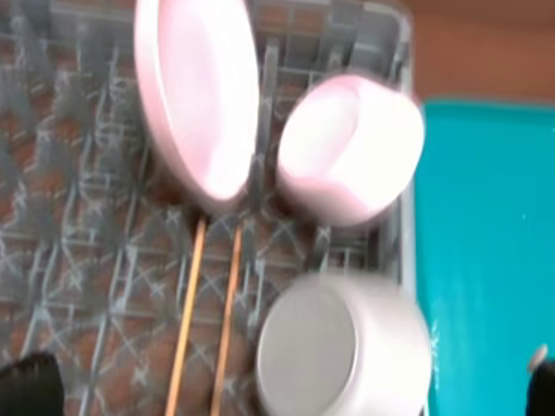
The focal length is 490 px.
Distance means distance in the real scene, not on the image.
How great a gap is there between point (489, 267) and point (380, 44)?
0.222 metres

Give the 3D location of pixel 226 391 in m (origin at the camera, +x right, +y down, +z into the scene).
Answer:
(-0.038, 0.137, 0.366)

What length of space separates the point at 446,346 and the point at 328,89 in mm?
229

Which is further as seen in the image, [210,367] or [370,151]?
[210,367]

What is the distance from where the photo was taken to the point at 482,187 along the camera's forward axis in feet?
1.507

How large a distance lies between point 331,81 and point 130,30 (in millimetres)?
208

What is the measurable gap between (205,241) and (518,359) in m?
0.277

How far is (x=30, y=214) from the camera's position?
0.410 meters

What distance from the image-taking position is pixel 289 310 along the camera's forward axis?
31.3cm

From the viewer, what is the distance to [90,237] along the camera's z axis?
1.336 feet

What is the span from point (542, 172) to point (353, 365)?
32.9 centimetres

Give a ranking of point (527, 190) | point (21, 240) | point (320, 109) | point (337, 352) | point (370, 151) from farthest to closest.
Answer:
1. point (527, 190)
2. point (21, 240)
3. point (320, 109)
4. point (370, 151)
5. point (337, 352)

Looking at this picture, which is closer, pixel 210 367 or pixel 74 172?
pixel 210 367

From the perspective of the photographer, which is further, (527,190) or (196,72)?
(527,190)

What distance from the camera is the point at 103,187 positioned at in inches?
16.76

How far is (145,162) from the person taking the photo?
17.20 inches

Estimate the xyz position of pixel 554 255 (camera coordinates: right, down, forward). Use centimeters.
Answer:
(25.4, 4.3, 43.4)

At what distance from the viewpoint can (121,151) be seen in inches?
17.36

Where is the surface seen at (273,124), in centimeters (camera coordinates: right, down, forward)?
(-0.4, -7.8, 45.6)

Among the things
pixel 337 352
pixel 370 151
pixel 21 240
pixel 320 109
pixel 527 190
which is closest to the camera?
pixel 337 352

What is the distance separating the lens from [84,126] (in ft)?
1.478

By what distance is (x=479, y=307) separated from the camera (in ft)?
1.343

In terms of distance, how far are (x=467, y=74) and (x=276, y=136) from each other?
0.773ft
